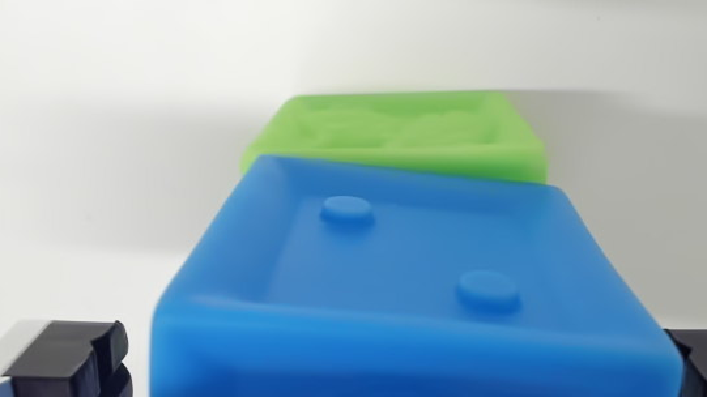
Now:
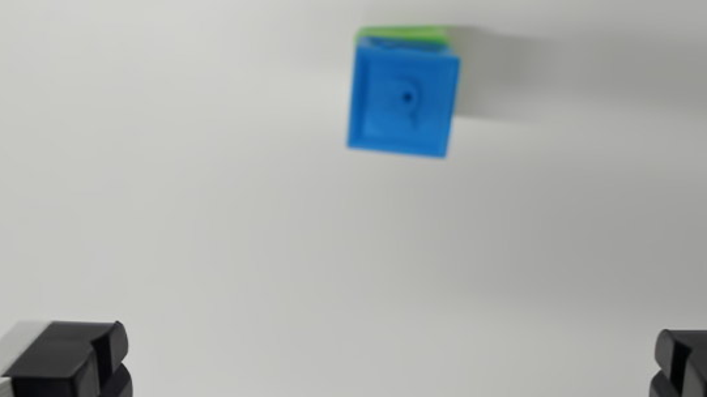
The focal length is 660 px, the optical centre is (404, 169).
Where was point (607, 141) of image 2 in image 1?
out of view
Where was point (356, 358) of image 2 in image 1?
out of view
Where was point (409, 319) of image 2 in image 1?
out of view
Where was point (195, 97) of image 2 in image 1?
out of view
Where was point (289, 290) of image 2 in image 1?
out of view
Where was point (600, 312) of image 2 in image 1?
out of view
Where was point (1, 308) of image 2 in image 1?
out of view
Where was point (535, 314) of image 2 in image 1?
out of view
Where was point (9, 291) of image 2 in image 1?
out of view
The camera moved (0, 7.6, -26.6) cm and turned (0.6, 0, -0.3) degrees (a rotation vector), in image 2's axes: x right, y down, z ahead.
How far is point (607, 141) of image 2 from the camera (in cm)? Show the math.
Same point in image 1: out of view, so can't triangulate
Depth by eye ≈ 45.0 cm
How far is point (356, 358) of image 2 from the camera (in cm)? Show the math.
Same point in image 1: out of view, so can't triangulate
Depth by eye ≈ 49.9 cm
